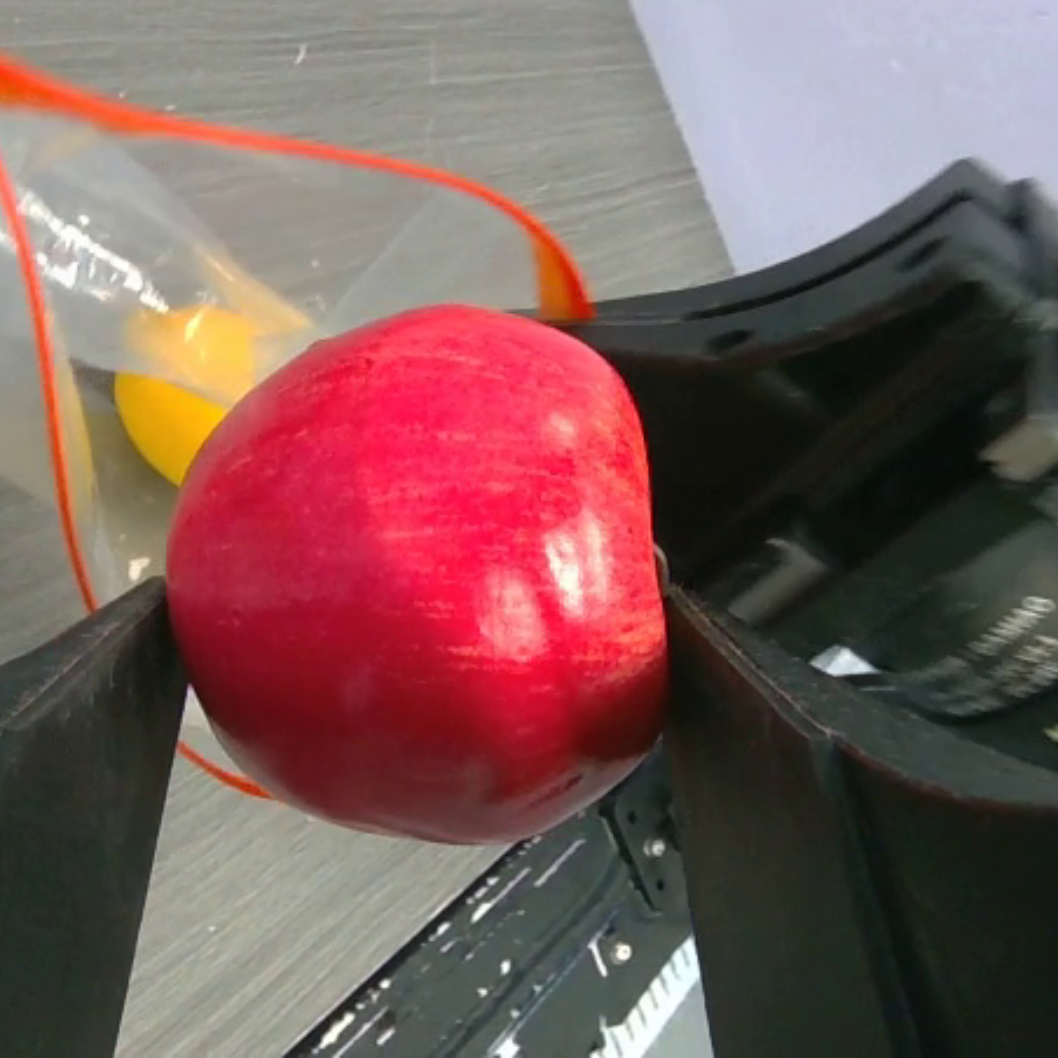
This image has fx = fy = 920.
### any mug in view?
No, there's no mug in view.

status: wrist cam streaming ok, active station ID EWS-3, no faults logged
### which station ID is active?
The active station ID is EWS-3.

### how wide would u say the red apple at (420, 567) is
~6.6 cm

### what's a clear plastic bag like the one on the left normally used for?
It's normally used for holding or carrying things while keeping them visible.

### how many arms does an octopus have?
Eight arms

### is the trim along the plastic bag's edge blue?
No, the trim on the bag is orange-red.

